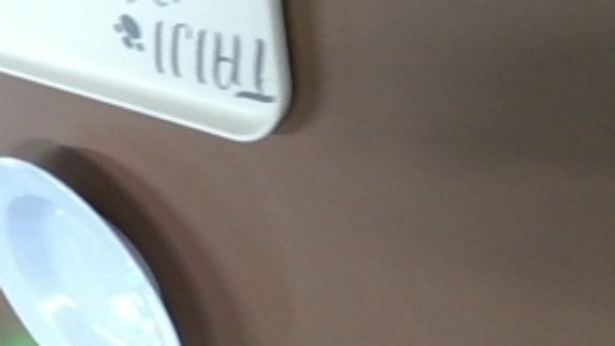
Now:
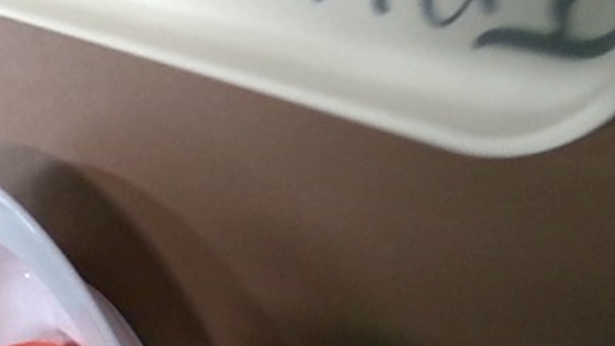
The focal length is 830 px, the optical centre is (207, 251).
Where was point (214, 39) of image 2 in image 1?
[137, 91]
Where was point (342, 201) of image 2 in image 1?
[206, 157]
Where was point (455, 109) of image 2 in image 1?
[233, 122]
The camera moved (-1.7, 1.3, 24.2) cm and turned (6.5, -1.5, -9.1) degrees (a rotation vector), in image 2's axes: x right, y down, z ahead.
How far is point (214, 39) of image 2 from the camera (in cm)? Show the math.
In image 1: (137, 91)
Lens distortion: small
With the camera's turn undone = (137, 91) rotated by (-6.5, 1.5, 9.1) degrees = (178, 180)
Shift in y = 180 - 39 = 141 px
Pixels from centre = 180 - 251 = -71 px
Depth = (focal length * move down - pixels from centre * move ahead) / shift = (830 * 1.3 - (-71) * 24.2) / 141 = (1079 - (-1718.2)) / 141 = 2797.2 / 141 = 19.8 cm
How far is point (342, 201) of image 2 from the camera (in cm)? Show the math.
In image 1: (206, 157)
Lens distortion: small
With the camera's turn undone = (206, 157) rotated by (-6.5, 1.5, 9.1) degrees = (235, 254)
Shift in x = 235 - 342 = -107 px
Pixels from centre = 235 - 207 = 28 px
Depth = (focal length * move right - pixels from centre * move ahead) / shift = (830 * (-1.7) - 28 * 24.2) / (-107) = (-1411 - 677.6) / (-107) = -2088.6 / (-107) = 19.5 cm
